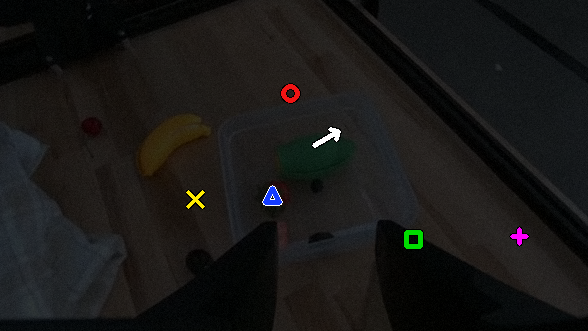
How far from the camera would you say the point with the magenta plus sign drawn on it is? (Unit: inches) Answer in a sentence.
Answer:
Along the camera's viewing axis, the point with the magenta plus sign drawn on it is 15.8 inches out.
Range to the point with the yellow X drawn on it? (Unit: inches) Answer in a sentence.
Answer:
Measured from the camera, the point with the yellow X drawn on it is 17.4 inches away.
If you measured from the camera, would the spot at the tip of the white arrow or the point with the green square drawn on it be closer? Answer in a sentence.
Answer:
Comparing the spot at the tip of the white arrow with the point with the green square drawn on it, the nearer to the camera is the point with the green square drawn on it.
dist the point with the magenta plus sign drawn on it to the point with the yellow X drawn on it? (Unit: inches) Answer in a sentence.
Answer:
The segment joining the point with the magenta plus sign drawn on it and the point with the yellow X drawn on it has a length of 13.7 inches.
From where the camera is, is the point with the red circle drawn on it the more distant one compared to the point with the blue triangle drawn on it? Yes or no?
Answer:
yes
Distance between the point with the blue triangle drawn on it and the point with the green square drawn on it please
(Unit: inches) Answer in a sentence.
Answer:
Between the point with the blue triangle drawn on it and the point with the green square drawn on it, the distance is 12.6 inches.
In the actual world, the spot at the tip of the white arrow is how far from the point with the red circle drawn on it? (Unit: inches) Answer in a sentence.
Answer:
The segment joining the spot at the tip of the white arrow and the point with the red circle drawn on it has a length of 3.5 inches.
